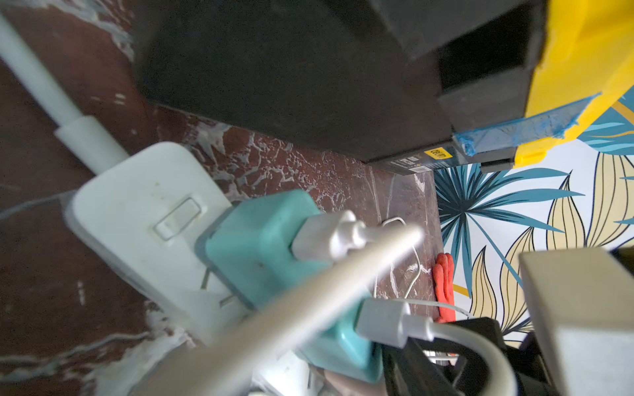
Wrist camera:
Q: Estimate the distance between the camera and point (73,294). (Unit: centimeters)
A: Approx. 7.6 cm.
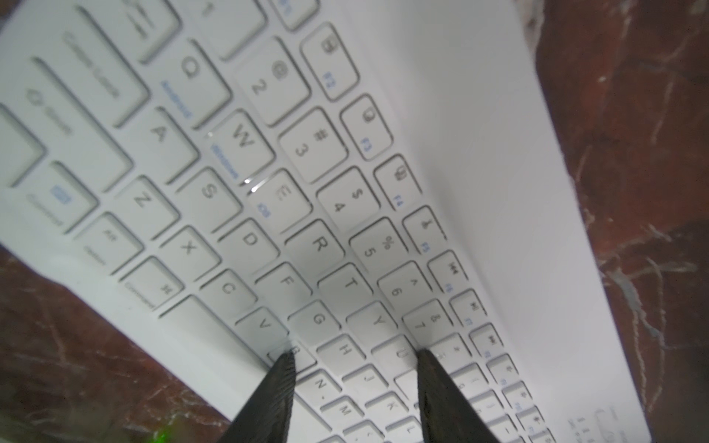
Q: Estimate the distance between the camera and point (643,184). (Unit: centimeters)
A: Approx. 7.7 cm.
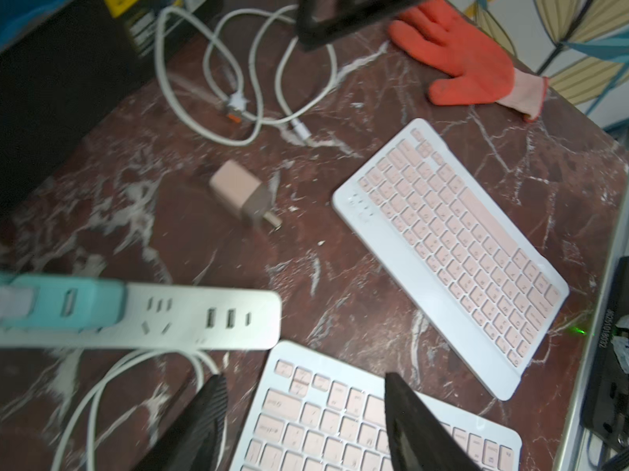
Q: Estimate the distance between the camera and point (365,33). (Unit: centimeters)
A: Approx. 31.9 cm.
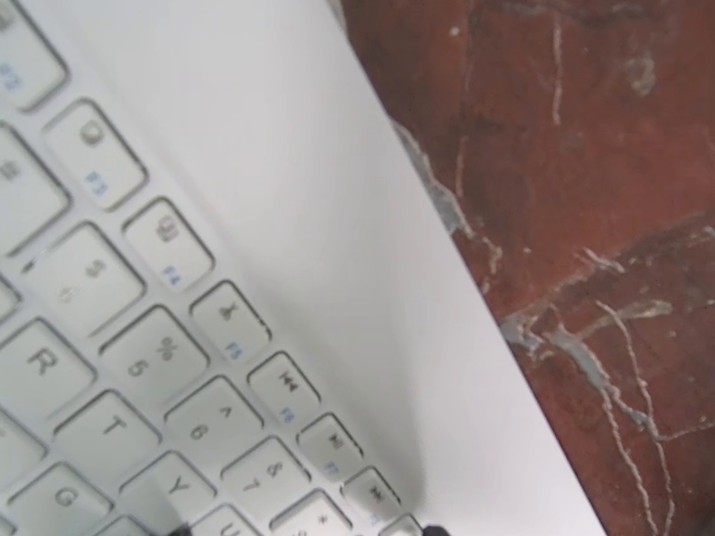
Q: Estimate the distance between the camera and point (570,94). (Unit: centimeters)
A: Approx. 8.9 cm.
